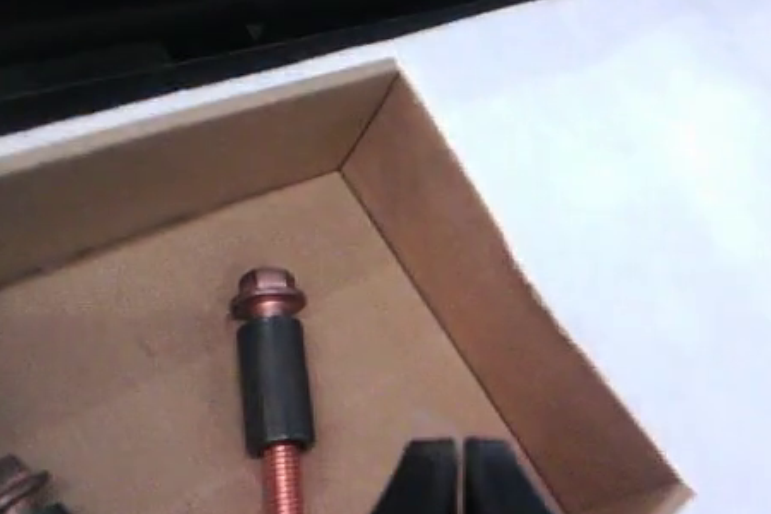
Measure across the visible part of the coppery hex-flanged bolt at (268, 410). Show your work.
Physical span: about 1.7 cm
Opposite edges: (243, 412), (311, 407)
Span in the image = sqrt((311 - 243)^2 + (412 - 407)^2) = 68 px
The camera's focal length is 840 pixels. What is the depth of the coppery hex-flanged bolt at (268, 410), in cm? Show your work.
Depth = focal length * physical span / span in the image = 840 * 1.7 / 68 = 21.0 cm
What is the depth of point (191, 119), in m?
0.197
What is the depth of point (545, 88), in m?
0.350
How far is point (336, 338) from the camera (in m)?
0.248
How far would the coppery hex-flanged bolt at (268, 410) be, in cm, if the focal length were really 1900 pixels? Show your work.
Depth = focal length * physical span / span in the image = 1900 * 1.7 / 68 = 47.5 cm
